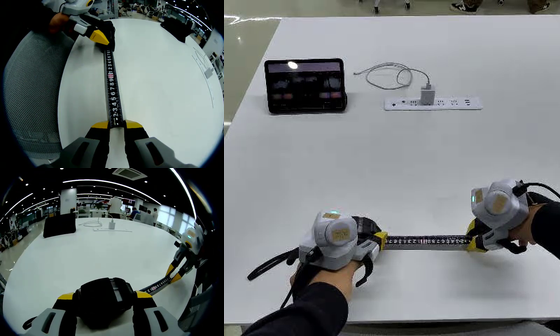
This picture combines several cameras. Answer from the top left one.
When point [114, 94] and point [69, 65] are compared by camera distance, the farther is point [69, 65].
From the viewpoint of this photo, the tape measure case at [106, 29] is 15.0 centimetres away.
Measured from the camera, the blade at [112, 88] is 14.2 centimetres away.
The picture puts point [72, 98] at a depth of 15.0 centimetres.
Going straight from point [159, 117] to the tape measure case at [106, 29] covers 23.7 centimetres.
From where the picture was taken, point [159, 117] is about 12.1 centimetres away.
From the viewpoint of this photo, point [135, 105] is 13.7 centimetres away.
